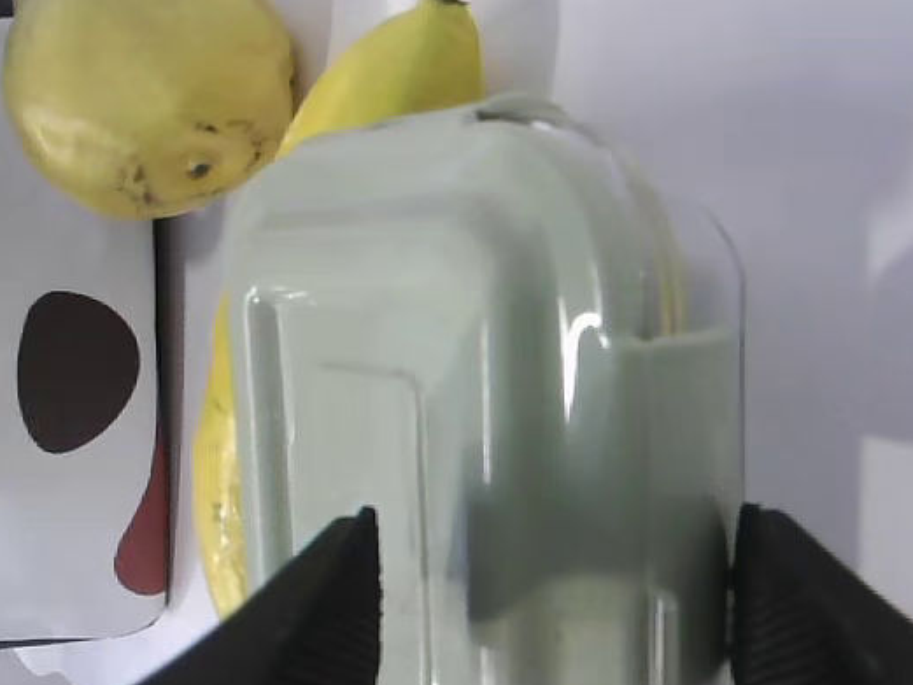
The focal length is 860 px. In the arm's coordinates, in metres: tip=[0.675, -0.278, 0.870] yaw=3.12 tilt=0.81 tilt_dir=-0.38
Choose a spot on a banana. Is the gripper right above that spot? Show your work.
Banana: at (396, 69)
Where the gripper would land: (551, 565)
Gap right in the picture ≈ -0.070 m
Gap up in the picture ≈ 0.080 m
Picture right, in the arm's axes = (cos(yaw), sin(yaw)) = (cos(3.12), sin(3.12)) = (-1.000, 0.022)
Picture up, in the arm's axes = (-sin(yaw), cos(yaw)) = (-0.022, -1.000)
Move = gap right × picture right + gap up × picture up = -0.070 × (-1.000, 0.022) + 0.080 × (-0.022, -1.000) = (0.068, -0.082) m
Target = tip + move = (0.675, -0.278) + (0.068, -0.082) = (0.743, -0.360) m
Distance to move = √(0.068² + (-0.082)²) = 0.107 m
Lined up (within 0.02 m)? 0.107 ≥ 0.02, so no
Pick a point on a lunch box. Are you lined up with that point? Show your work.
Lunch box: at (502, 346)
Where the gripper would land: (551, 565)
Gap right in the picture ≈ 0.005 m (measured in the arm's xy plane; from this camera angle, the point appears left of the landing spot)
Gap up in the picture ≈ 0.033 m
Picture right, in the arm's axes = (cos(yaw), sin(yaw)) = (cos(3.12), sin(3.12)) = (-1.000, 0.022)
Picture up, in the arm's axes = (-sin(yaw), cos(yaw)) = (-0.022, -1.000)
Move = gap right × picture right + gap up × picture up = 0.005 × (-1.000, 0.022) + 0.033 × (-0.022, -1.000) = (-0.006, -0.033) m
Target = tip + move = (0.675, -0.278) + (-0.006, -0.033) = (0.669, -0.311) m
Distance to move = √((-0.006)² + (-0.033)²) = 0.034 m
Lined up (within 0.02 m)? 0.034 ≥ 0.02, so no
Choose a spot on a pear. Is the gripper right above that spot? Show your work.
Pear: at (144, 86)
Where the gripper would land: (551, 565)
Gap right in the picture ≈ -0.138 m
Gap up in the picture ≈ 0.081 m
Picture right, in the arm's axes = (cos(yaw), sin(yaw)) = (cos(3.12), sin(3.12)) = (-1.000, 0.022)
Picture up, in the arm's axes = (-sin(yaw), cos(yaw)) = (-0.022, -1.000)
Move = gap right × picture right + gap up × picture up = -0.138 × (-1.000, 0.022) + 0.081 × (-0.022, -1.000) = (0.136, -0.084) m
Target = tip + move = (0.675, -0.278) + (0.136, -0.084) = (0.811, -0.362) m
Distance to move = √(0.136² + (-0.084)²) = 0.160 m
Lined up (within 0.02 m)? 0.160 ≥ 0.02, so no
